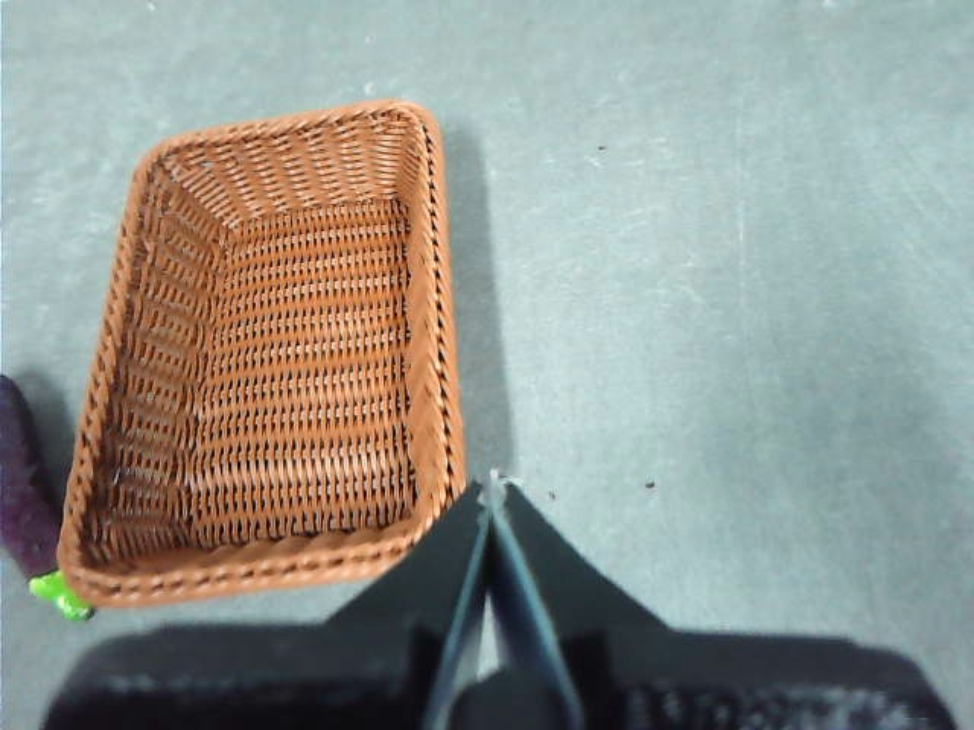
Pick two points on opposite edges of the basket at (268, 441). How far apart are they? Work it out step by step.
True size: about 18.7 cm
Edges: (93, 364), (452, 340)
Size in pixels = sqrt((452 - 93)^2 + (364 - 340)^2) = 360 px
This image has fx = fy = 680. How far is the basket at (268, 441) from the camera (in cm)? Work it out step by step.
Distance = focal length * true size / size in pixels = 680 * 18.7 / 360 = 35.3 cm
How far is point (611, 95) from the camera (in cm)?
50.2
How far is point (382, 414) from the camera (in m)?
0.395
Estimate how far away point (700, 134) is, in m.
0.476
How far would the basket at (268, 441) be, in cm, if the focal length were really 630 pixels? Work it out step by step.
Distance = focal length * true size / size in pixels = 630 * 18.7 / 360 = 32.7 cm
